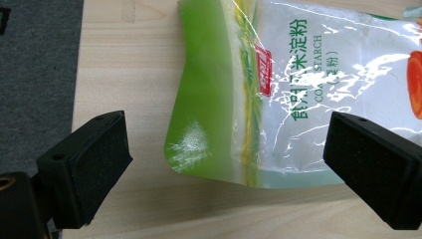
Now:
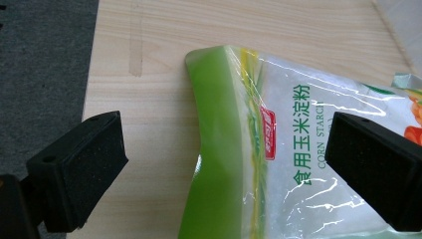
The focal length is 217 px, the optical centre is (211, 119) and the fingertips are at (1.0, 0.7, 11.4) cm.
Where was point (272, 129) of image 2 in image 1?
[267, 67]
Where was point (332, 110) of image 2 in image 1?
[332, 42]
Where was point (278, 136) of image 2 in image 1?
[274, 74]
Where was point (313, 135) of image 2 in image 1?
[310, 70]
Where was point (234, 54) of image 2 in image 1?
out of view
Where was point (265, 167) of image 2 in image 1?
[259, 101]
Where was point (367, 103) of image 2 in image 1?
[369, 31]
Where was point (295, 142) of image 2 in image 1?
[291, 78]
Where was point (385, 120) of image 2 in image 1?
[387, 48]
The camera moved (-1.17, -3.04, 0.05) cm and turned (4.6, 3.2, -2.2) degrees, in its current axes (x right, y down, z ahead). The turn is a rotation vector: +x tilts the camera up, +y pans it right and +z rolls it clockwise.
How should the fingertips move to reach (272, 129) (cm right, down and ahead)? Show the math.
Same point in image 1: (267, 67)
Lens distortion: small
With the camera's turn undone = (267, 67) rotated by (-4.6, -3.2, 2.2) degrees = (255, 88)
Disparity in y = 88 − 129 = -41 px
Pixels from centre = 88 − 119 = -31 px
Depth = (focal length × move down − pixels from centre × move ahead) / disparity = (217 × (-3.04) − (-31) × 0.05) / (-41) = (-659.68 − (-1.55)) / (-41) = -658.13 / (-41) = 16.1 cm
Right of the camera = (x − centre x) × depth / focal length = (272 − 211) × 16.1 / 217 = 4.5 cm
Down from the camera = (y − centre y) × depth / focal length = (129 − 119) × 16.1 / 217 = 0.7 cm
From the fingertips = (right, down, depth) − fingertips = (4.5, 0.7, 16.1) − (1.0, 0.7, 11.4) = (3.5, 0.0, 4.7) cm
Would closing now pinch that exact spot? no
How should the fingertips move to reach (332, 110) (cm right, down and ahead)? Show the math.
Same point in image 1: (332, 42)
Lens distortion: small
With the camera's turn undone = (332, 42) rotated by (-4.6, -3.2, 2.2) degrees = (316, 67)
Disparity in y = 67 − 110 = -43 px
Pixels from centre = 67 − 119 = -52 px
Depth = (focal length × move down − pixels from centre × move ahead) / disparity = (217 × (-3.04) − (-52) × 0.05) / (-43) = (-659.68 − (-2.6)) / (-43) = -657.08 / (-43) = 15.3 cm
Right of the camera ≈ 8.7 cm
Down from the camera ≈ -0.7 cm
From the fingertips = (right, down, depth) − fingertips = (8.7, -0.7, 15.3) − (1.0, 0.7, 11.4) = (7.7, -1.4, 3.9) cm
Would closing now pinch that exact spot? no
